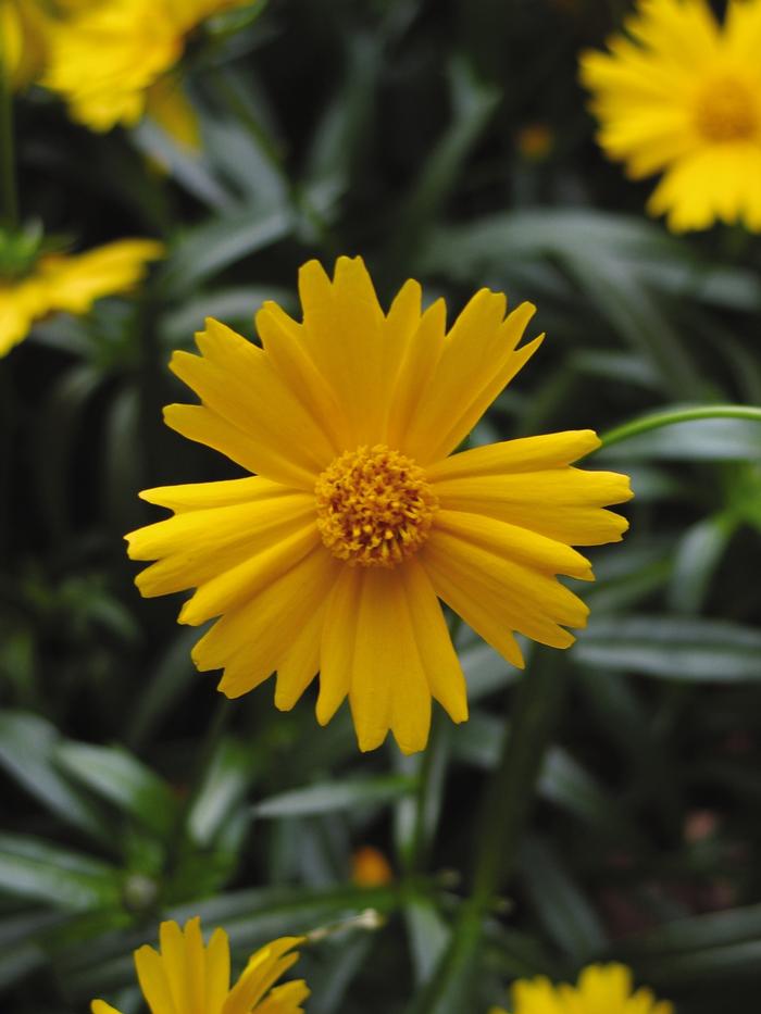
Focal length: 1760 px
Roughly how much farther back than pixel (348, 574) is the green stem at (498, 828) (cm)? 5.2 cm
Which object lies further away from the lens, the flower disc florets at (374, 507) or pixel (595, 266)? Pixel (595, 266)
Guess how far the narrow green leaf at (335, 797) is from the lens. Use cm. 23.4 cm
